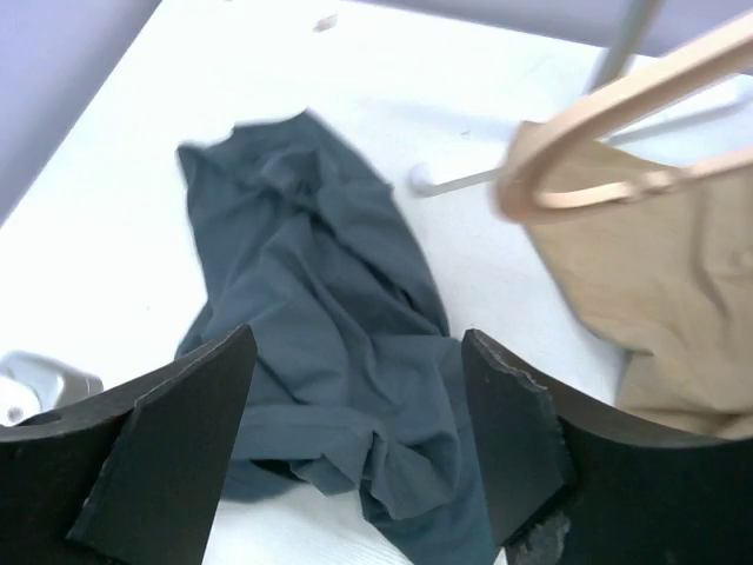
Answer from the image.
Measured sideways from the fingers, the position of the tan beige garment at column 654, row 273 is 0.267 m to the right.
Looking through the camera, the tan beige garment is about 0.430 m away.
